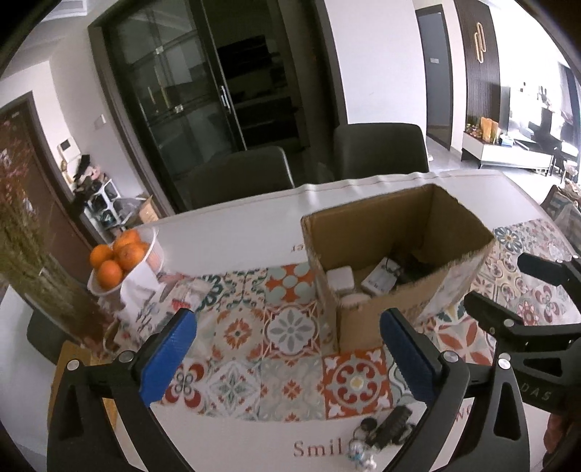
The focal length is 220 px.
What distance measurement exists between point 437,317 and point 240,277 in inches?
15.25

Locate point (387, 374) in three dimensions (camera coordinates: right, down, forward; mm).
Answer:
(144, 183, 261)

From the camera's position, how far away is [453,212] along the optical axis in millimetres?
274

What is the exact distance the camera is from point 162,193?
164.3 centimetres

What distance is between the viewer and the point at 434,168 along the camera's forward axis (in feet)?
6.594

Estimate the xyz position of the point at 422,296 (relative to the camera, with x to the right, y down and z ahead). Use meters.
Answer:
(0.154, 0.056, 0.217)

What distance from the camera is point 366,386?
0.257 metres

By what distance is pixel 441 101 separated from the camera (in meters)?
2.289

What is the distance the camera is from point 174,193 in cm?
170.4

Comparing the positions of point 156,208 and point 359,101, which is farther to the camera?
point 156,208

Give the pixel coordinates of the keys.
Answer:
(385, 430)

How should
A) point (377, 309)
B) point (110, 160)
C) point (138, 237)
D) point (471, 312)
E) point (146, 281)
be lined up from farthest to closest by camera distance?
point (110, 160) > point (138, 237) > point (146, 281) > point (377, 309) > point (471, 312)

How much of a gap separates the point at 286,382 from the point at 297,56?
1688 mm

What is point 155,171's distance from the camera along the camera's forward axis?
5.023 feet

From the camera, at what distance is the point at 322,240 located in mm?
332

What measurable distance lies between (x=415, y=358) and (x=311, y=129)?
1.681 m

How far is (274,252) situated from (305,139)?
1360mm

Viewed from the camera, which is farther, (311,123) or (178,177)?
(178,177)
